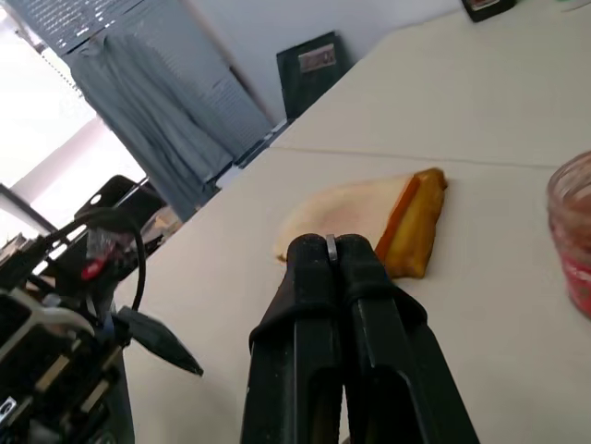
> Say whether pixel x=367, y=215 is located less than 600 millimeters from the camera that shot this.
Yes.
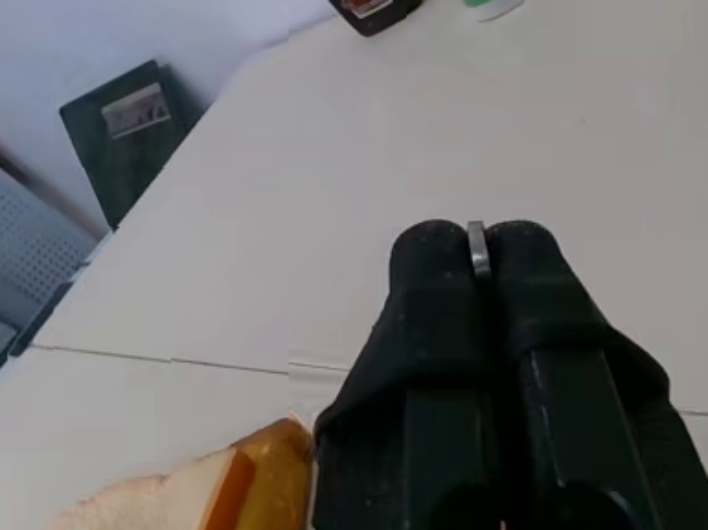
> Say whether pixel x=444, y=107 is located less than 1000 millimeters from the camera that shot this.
Yes.
